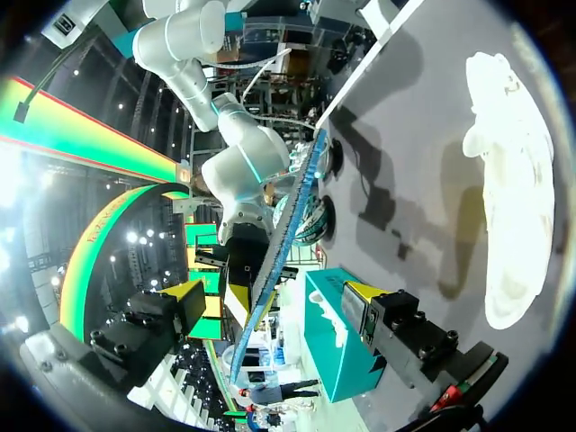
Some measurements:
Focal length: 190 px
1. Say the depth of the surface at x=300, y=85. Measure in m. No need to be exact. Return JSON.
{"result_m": 2.35}
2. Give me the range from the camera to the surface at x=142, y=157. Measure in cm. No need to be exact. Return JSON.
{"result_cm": 392}
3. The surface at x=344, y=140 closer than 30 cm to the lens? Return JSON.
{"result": false}
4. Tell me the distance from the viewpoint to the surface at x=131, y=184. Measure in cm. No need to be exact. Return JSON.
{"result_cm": 404}
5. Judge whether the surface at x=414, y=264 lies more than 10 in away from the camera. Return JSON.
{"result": true}
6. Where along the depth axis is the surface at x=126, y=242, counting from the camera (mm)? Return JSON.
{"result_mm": 3867}
